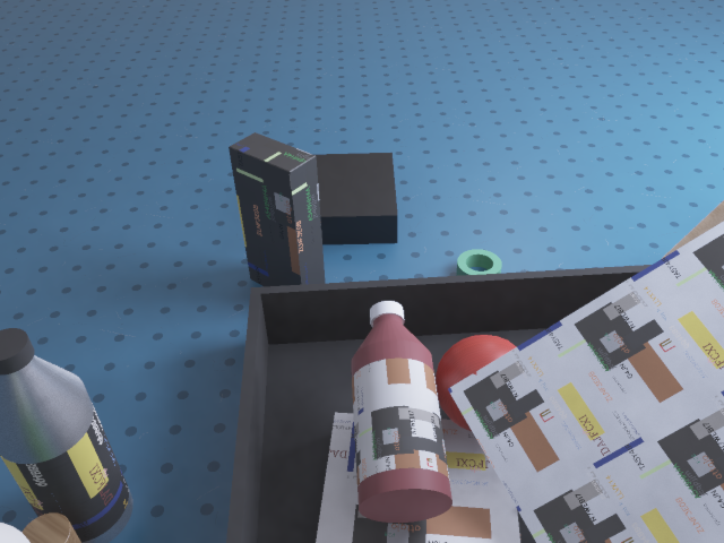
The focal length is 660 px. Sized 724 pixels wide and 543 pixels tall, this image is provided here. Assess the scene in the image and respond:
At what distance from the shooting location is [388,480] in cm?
46.7

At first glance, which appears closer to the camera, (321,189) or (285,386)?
(285,386)

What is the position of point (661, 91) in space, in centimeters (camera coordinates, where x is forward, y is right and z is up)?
(115.5, 51.6, 31.1)

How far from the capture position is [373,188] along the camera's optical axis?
33.61 inches

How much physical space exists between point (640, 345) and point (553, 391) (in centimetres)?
7.2

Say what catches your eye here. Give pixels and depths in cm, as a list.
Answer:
- box (278, 212): 67.7 cm
- bottle (52, 439): 44.4 cm

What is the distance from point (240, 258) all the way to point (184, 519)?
350 mm

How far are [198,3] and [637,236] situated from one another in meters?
1.212

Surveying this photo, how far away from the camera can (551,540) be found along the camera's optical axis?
48.0cm

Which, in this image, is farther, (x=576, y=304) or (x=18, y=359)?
(x=576, y=304)

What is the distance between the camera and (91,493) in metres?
0.493

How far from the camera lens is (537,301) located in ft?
2.244

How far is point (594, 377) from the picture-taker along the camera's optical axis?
1.644ft

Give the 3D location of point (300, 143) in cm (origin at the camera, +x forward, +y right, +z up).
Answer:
(104.2, -9.8, 20.3)

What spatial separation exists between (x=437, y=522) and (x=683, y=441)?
0.618 ft

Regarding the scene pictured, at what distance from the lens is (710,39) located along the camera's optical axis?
1.331 m

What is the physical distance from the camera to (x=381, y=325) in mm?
569

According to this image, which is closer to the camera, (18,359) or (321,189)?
(18,359)
